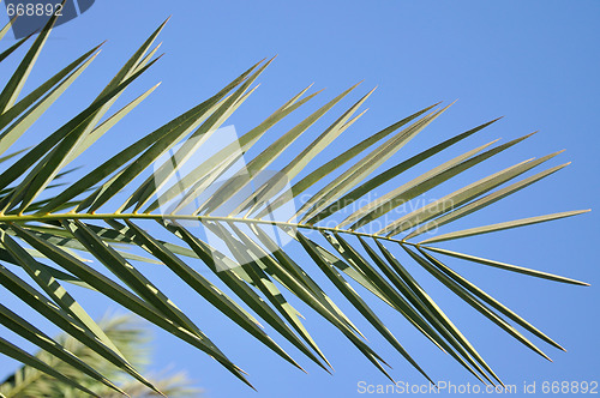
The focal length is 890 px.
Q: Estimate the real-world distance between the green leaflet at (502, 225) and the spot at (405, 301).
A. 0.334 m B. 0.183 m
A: B. 0.183 m
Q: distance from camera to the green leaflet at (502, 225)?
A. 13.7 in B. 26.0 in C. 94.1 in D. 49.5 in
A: D. 49.5 in
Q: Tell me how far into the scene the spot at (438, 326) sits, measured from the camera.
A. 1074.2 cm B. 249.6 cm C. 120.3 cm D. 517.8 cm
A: C. 120.3 cm
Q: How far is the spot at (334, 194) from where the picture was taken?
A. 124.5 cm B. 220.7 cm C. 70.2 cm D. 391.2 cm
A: A. 124.5 cm
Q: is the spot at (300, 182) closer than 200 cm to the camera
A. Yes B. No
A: A. Yes
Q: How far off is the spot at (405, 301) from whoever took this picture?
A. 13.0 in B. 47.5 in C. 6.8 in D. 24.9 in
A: B. 47.5 in
